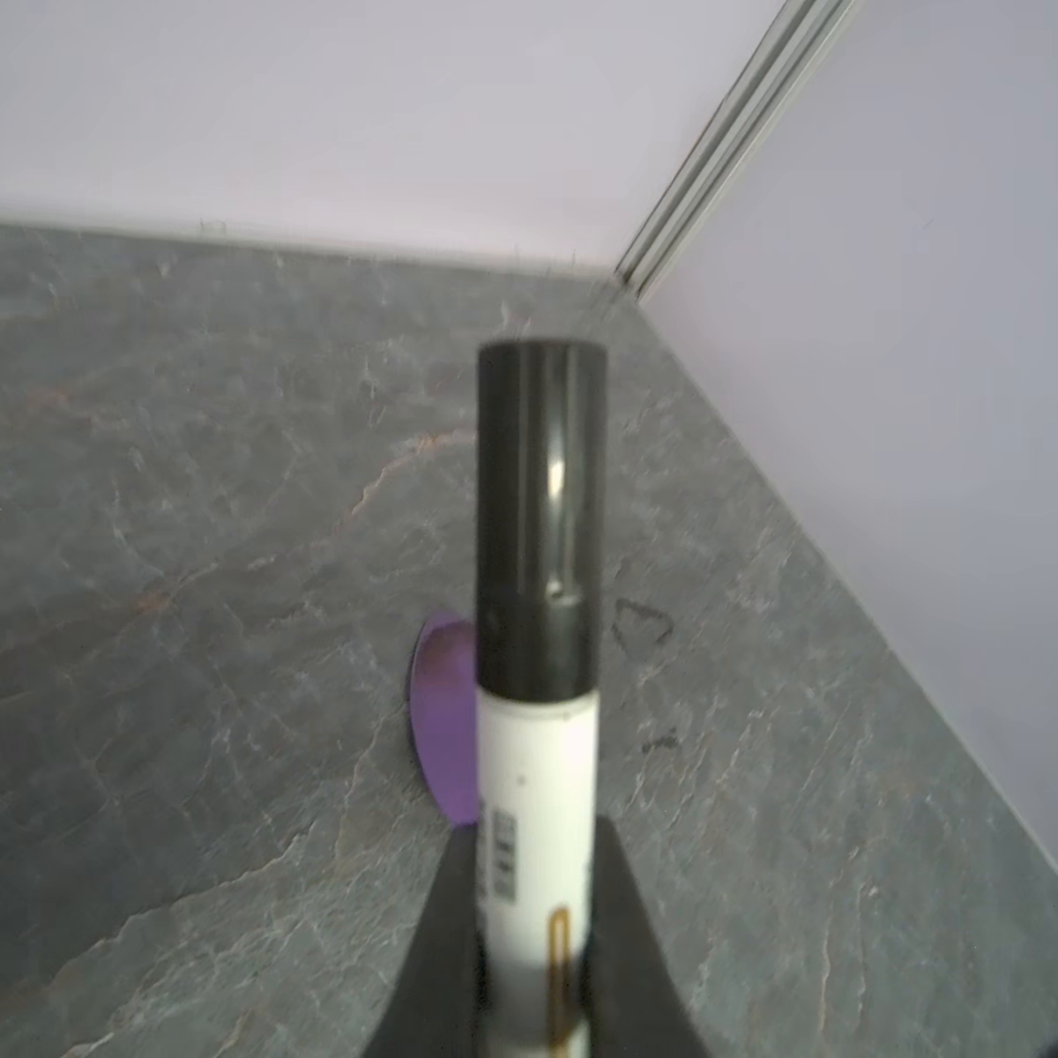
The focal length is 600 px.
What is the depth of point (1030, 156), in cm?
42.6
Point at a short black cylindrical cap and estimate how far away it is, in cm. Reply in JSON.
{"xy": [539, 376], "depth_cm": 5.7}
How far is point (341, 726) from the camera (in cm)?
23.5
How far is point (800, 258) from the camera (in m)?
0.54
